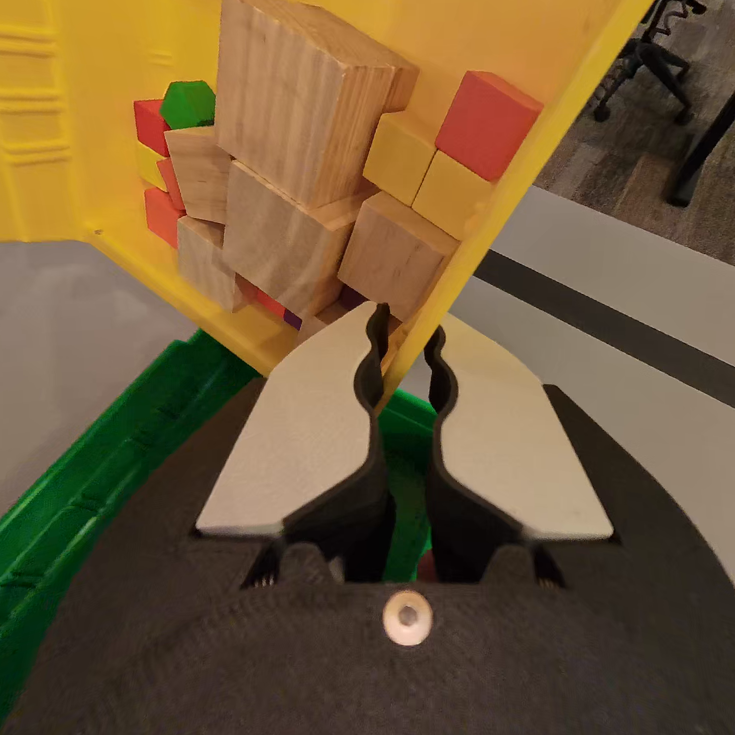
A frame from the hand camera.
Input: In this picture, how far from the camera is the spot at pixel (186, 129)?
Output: 170 mm
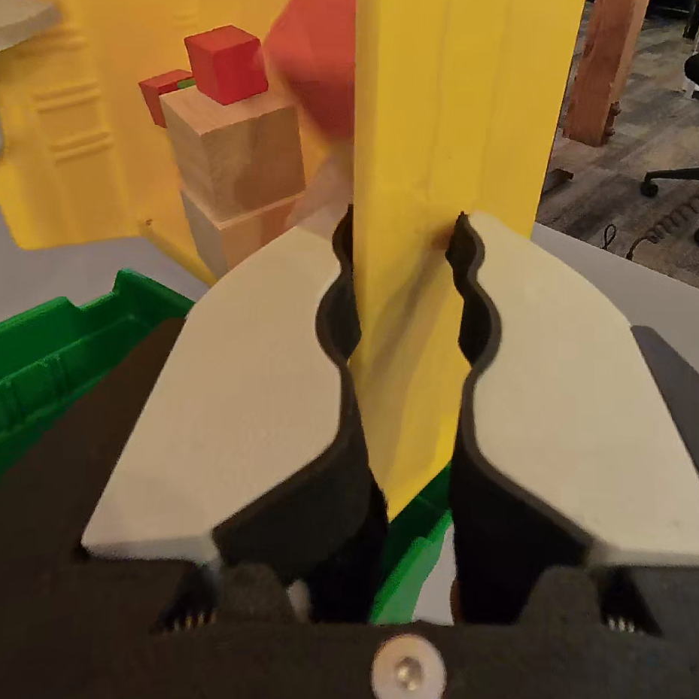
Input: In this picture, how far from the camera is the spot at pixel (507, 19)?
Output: 108 mm
